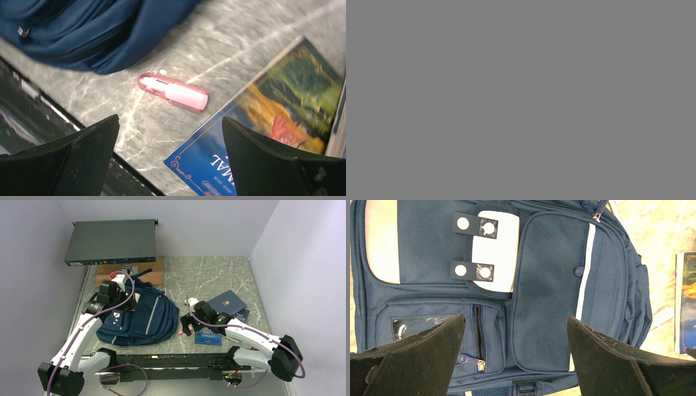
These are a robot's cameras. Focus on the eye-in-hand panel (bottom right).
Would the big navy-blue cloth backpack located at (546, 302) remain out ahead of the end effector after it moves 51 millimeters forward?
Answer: Yes
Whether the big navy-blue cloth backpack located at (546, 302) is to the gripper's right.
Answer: Yes
